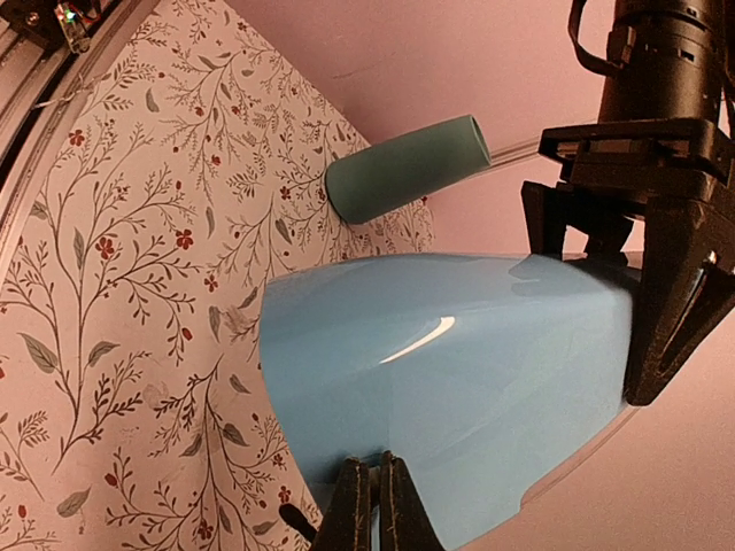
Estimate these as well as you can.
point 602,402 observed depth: 117 millimetres
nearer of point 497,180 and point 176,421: point 176,421
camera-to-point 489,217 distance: 811 millimetres
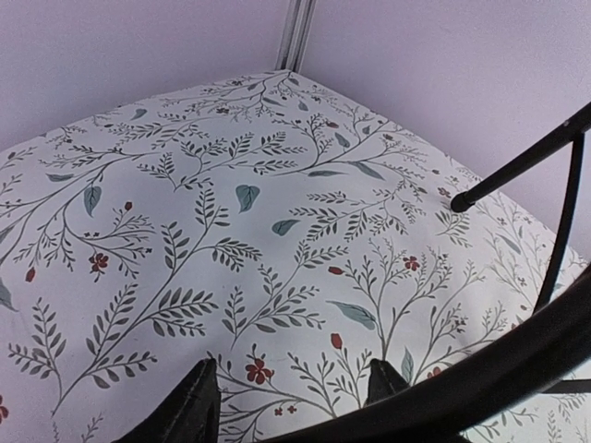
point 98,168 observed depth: 222 millimetres
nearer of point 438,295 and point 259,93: point 438,295
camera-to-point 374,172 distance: 302 millimetres
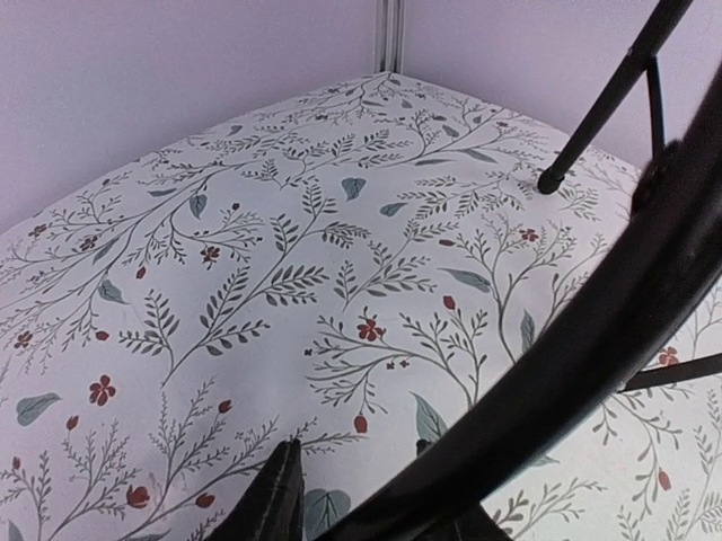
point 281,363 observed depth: 176 millimetres
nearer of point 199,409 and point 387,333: point 199,409
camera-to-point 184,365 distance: 173 millimetres
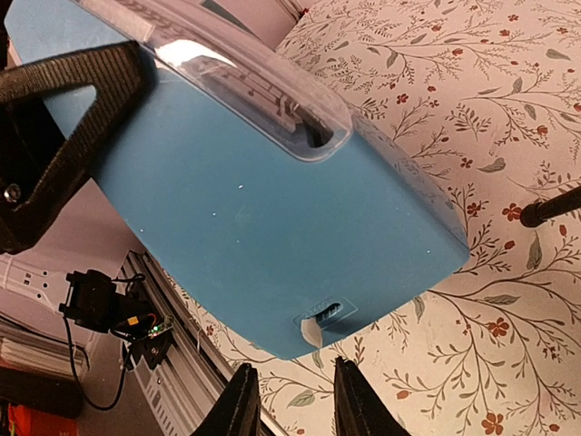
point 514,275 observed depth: 195 millimetres
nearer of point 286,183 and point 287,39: point 286,183
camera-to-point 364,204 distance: 89 millimetres
